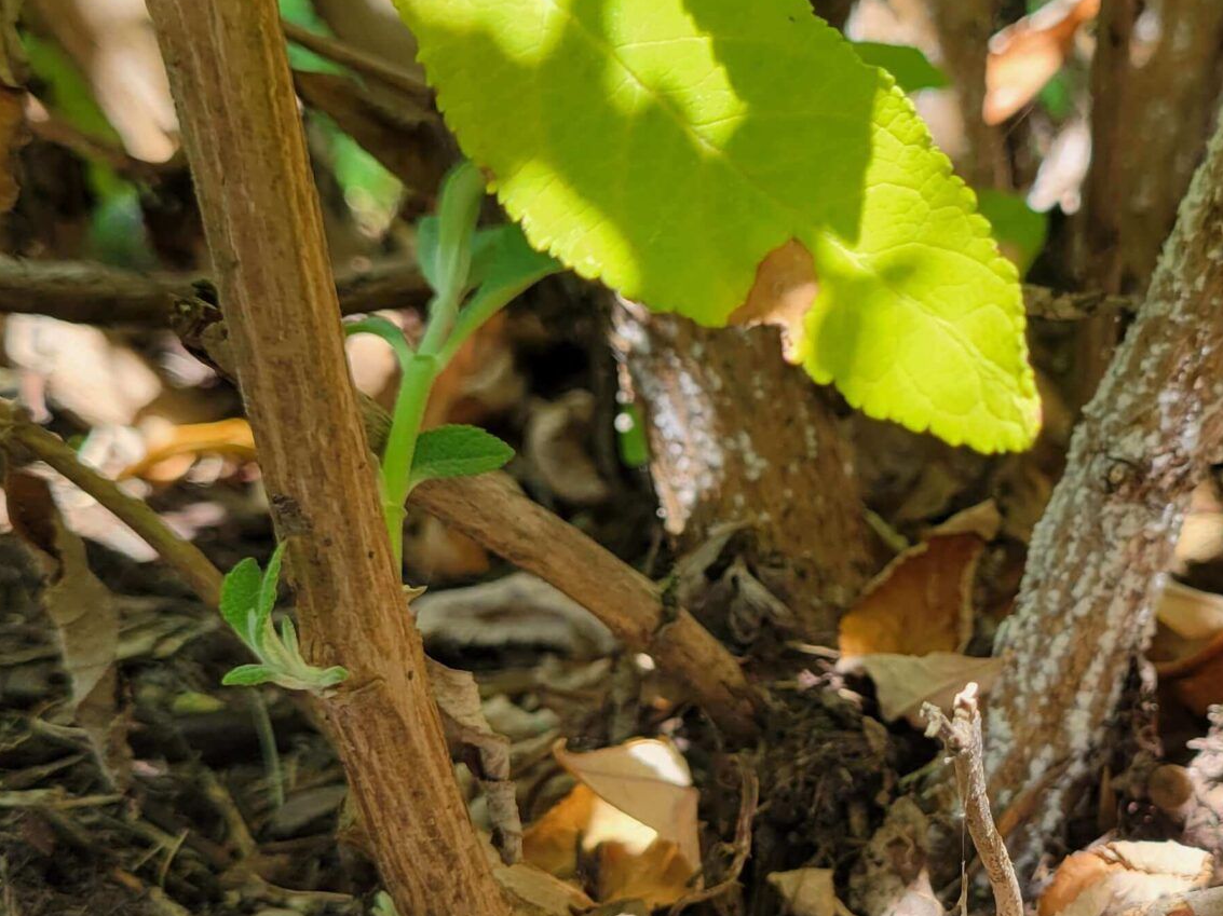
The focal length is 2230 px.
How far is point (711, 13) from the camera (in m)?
0.24
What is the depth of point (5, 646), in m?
0.41
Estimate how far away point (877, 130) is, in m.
0.25
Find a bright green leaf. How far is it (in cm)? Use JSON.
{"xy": [691, 130], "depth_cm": 24.5}
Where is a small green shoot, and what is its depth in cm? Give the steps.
Position in the image: (445, 331)
Edges: (397, 563), (478, 168)
Size in the image = √((478 - 397)² + (563 - 168)²) = 403 px
Actual size ≈ 6.0 cm
Depth = focal length × actual size / size in the image = 2230 × 6.0 / 403 = 33.2 cm
